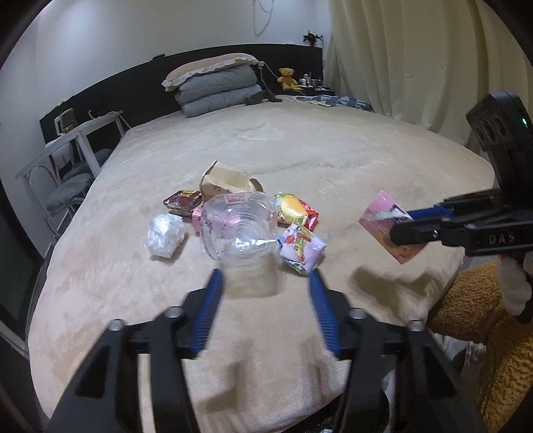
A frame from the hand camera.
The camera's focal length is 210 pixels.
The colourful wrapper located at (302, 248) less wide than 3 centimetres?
nope
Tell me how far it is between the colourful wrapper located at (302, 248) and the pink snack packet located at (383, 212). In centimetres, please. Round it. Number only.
10
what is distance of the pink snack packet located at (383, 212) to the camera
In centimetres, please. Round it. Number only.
15
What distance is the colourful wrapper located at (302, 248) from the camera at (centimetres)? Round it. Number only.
22
